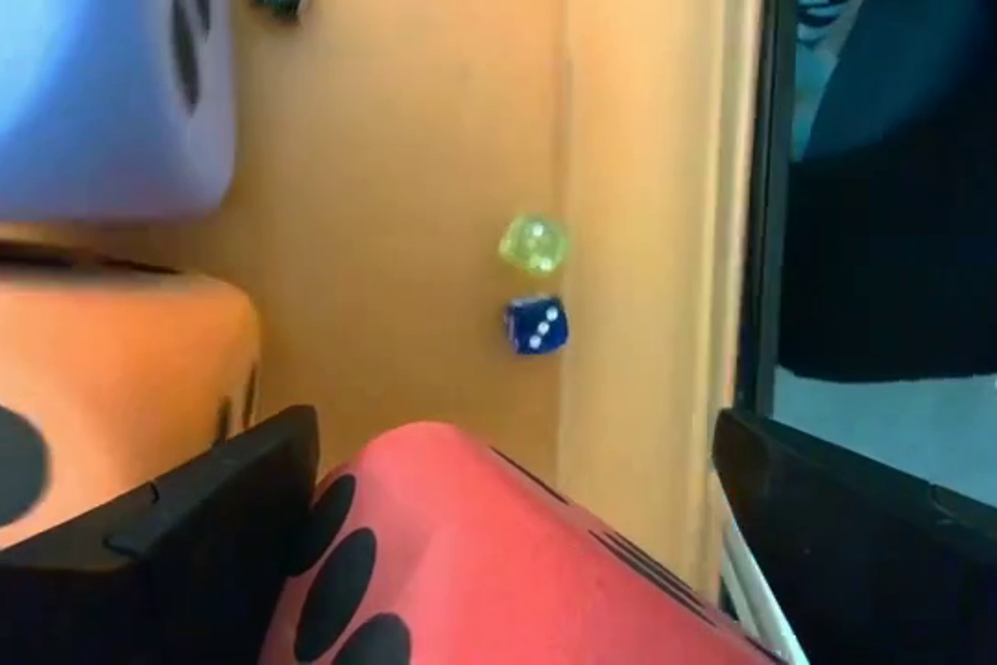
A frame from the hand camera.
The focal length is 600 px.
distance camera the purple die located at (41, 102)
0.073 m

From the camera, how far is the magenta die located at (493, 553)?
0.061 m

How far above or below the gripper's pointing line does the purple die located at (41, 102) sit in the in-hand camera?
Up 0.058 m

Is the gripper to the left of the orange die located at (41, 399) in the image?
No

